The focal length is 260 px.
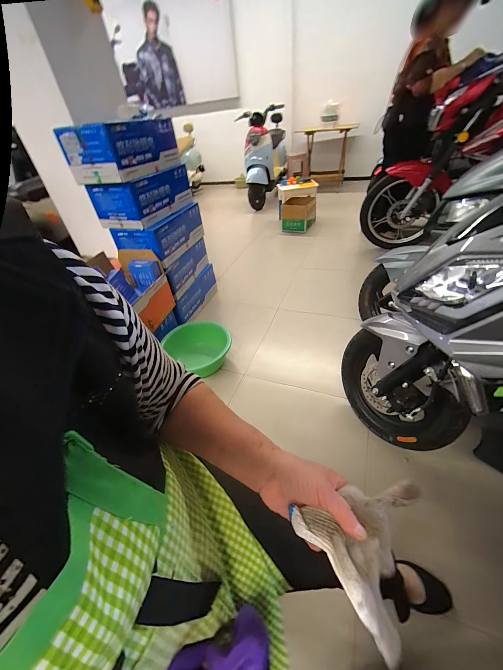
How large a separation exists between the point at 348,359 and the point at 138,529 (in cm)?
103.4

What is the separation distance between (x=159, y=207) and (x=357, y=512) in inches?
58.76

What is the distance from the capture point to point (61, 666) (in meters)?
0.132

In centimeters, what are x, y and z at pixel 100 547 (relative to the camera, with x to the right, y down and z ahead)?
(-9.6, 13.5, 16.8)

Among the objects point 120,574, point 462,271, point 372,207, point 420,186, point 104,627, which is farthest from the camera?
point 372,207

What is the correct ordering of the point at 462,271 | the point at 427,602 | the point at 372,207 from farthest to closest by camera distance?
the point at 372,207
the point at 427,602
the point at 462,271

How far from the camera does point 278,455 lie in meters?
0.313

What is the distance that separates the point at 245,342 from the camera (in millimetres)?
1911

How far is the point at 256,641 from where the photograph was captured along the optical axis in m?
0.260

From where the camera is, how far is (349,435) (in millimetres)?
1080

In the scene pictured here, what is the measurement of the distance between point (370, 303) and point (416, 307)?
2.470 feet

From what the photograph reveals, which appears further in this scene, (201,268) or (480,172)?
(201,268)

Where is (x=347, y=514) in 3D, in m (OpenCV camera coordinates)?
(0.101, 0.188, 0.276)

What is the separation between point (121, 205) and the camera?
124.4 centimetres

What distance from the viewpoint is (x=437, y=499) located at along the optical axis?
2.837 ft

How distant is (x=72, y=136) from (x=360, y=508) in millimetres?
1543

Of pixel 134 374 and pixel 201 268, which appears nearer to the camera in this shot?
pixel 134 374

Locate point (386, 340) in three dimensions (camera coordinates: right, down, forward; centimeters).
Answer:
(43.8, 1.7, 86.0)

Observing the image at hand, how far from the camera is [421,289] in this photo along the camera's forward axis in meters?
0.641

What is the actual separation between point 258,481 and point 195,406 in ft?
0.403

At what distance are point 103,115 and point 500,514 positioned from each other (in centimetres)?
226.2

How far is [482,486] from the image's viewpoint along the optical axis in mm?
869

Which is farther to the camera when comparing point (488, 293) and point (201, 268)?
point (201, 268)
